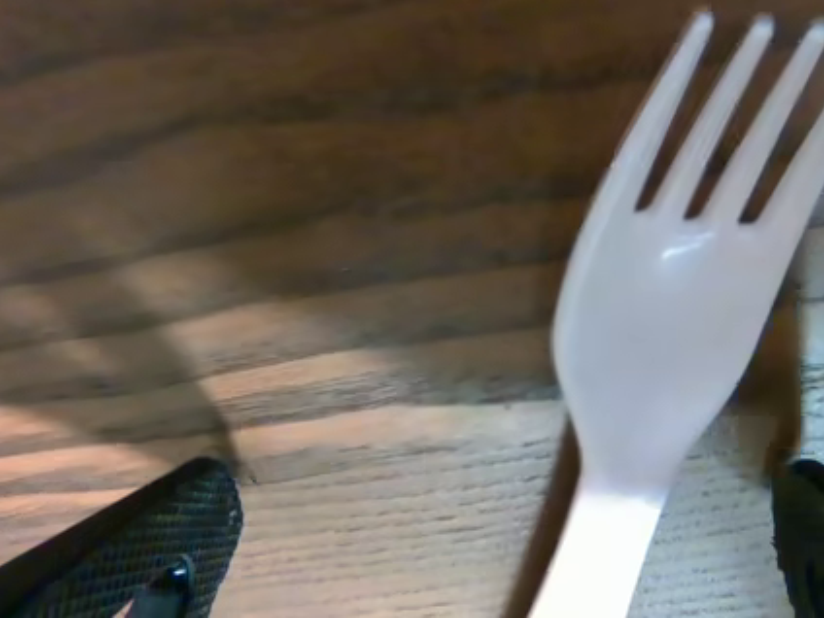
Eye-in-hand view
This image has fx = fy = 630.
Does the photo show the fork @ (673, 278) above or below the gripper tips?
Above.
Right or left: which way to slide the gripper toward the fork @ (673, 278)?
Right.
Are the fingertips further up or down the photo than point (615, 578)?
Up.
